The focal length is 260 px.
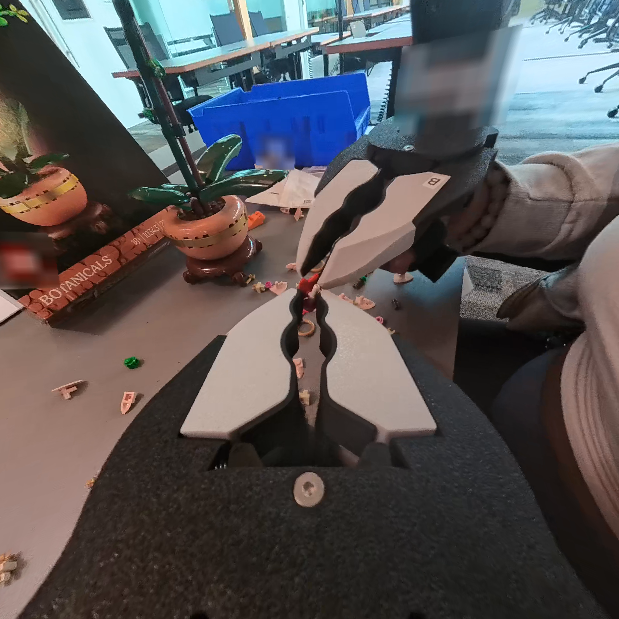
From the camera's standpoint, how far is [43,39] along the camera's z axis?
0.241m

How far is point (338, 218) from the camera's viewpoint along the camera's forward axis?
0.147m

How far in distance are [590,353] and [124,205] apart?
0.425 metres

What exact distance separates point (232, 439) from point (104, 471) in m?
0.027

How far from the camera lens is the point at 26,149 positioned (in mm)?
227

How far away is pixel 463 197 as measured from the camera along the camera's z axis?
13.2cm

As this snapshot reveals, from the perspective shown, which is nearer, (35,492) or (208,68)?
(35,492)

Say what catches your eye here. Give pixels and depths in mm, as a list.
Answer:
- grey table [167, 321]: 259 mm
- dark picture box [67, 161]: 245 mm
- tan pot [211, 231]: 235 mm

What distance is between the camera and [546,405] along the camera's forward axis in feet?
0.711

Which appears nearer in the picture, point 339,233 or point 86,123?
point 339,233

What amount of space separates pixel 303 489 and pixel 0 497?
0.807 ft

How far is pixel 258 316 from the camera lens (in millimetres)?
105

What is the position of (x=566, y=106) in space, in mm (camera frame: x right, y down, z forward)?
(2538, -2007, 2564)

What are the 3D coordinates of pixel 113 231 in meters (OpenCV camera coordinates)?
(-0.202, -0.080, 0.267)

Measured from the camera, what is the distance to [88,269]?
251 millimetres

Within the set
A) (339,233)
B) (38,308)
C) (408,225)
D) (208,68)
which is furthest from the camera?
(208,68)

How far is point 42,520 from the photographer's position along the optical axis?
157 millimetres

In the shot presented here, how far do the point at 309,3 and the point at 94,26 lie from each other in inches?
136.50
